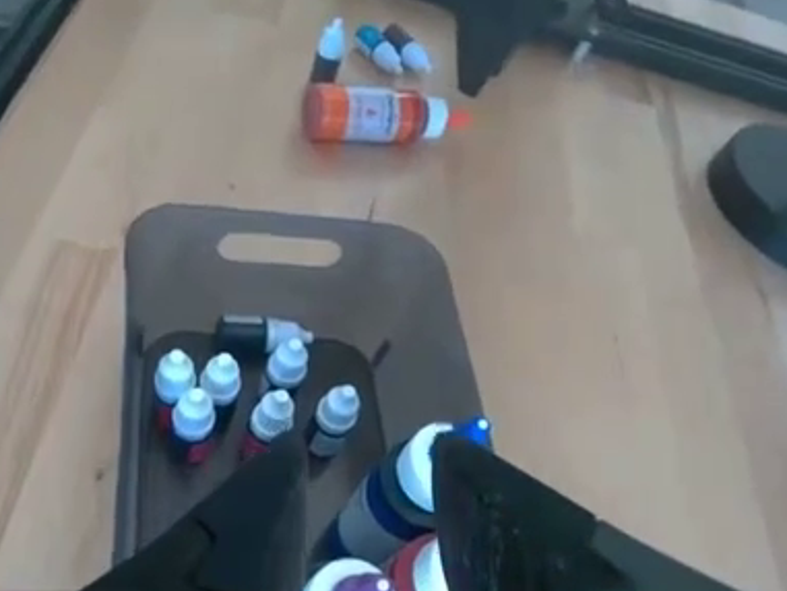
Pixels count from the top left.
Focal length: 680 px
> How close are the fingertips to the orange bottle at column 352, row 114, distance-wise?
38.4cm
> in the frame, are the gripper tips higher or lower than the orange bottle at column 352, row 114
lower
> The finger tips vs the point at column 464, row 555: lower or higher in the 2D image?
higher
